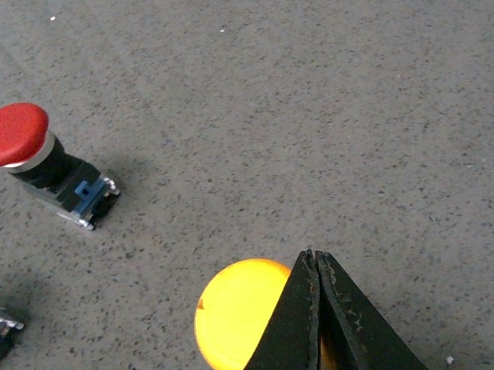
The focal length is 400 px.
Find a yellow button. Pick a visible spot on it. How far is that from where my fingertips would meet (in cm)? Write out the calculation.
Where the fingertips would meet: at (299, 263), depth: about 10.0 cm
Yellow button: at (239, 301), depth: about 12.9 cm
Ahead = object depth - fingertip depth = 12.9 - 10.0 = 2.9 cm
Right of the fingertips: about -1.8 cm
Down from the fingertips: about 1.9 cm
Total distance = sqrt(ahead^2 + right^2 + down^2) = sqrt(2.9^2 + (-1.8)^2 + 1.9^2) = 3.9 cm
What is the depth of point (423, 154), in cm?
24.0
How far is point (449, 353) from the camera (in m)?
0.180
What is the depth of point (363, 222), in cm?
22.2
